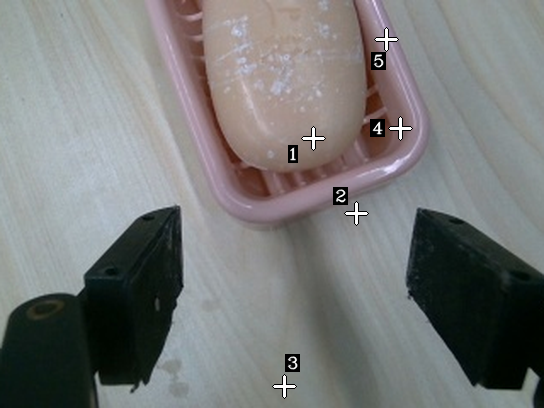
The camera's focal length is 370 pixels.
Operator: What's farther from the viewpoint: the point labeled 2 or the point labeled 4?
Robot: Comparing how far the point labeled 2 and the point labeled 4 are from the camera, the farther is the point labeled 2.
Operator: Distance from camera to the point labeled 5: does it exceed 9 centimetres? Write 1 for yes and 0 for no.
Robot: 1
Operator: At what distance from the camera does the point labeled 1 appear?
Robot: Seen from the camera, the point labeled 1 lies at a depth of 12.8 centimetres.
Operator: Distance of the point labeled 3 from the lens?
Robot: In camera coordinates, the point labeled 3 has a depth of 16.0 centimetres.
